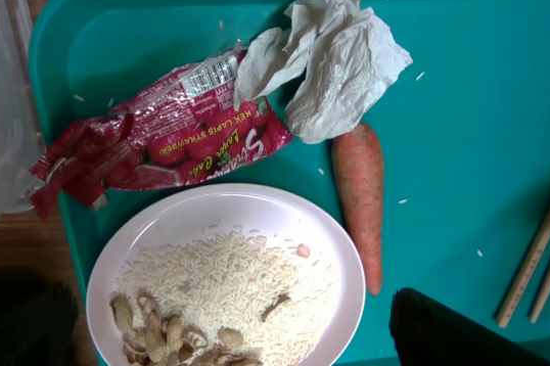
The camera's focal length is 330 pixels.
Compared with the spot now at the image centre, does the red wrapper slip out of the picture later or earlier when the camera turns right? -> earlier
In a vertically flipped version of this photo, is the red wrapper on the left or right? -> left
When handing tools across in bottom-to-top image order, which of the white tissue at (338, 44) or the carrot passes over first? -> the carrot
